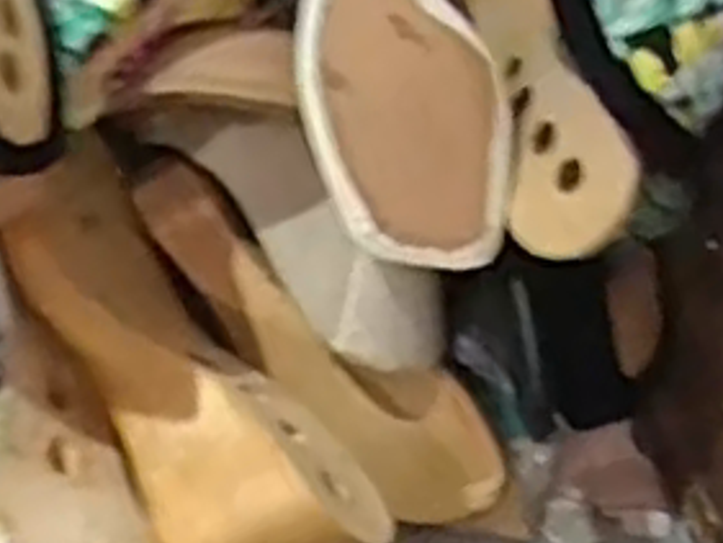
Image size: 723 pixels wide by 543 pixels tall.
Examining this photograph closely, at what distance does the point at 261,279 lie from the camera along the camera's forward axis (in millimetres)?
688

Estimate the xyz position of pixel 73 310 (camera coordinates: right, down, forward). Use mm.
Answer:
(-123, 17, 637)

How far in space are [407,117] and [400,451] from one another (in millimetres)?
160

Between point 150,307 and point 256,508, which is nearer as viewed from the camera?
point 256,508

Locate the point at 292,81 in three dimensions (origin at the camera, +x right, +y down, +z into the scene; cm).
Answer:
(-2.9, -7.8, 62.1)

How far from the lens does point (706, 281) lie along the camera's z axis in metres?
0.673

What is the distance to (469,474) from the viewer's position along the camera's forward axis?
681 mm

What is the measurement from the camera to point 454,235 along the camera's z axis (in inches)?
24.17

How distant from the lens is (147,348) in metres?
0.623

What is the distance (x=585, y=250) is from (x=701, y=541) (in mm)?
187

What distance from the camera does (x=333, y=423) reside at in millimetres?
680

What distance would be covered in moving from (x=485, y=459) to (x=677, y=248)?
0.134 m

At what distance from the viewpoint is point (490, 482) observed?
0.677 meters

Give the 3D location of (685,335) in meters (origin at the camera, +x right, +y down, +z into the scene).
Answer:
(0.154, 0.030, 0.699)

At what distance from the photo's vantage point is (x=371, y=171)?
0.609 meters

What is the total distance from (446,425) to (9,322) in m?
0.201

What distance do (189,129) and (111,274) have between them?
0.099 metres

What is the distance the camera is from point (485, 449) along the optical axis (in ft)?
2.215

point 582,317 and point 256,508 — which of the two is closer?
point 256,508

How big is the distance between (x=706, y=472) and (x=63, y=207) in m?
0.318
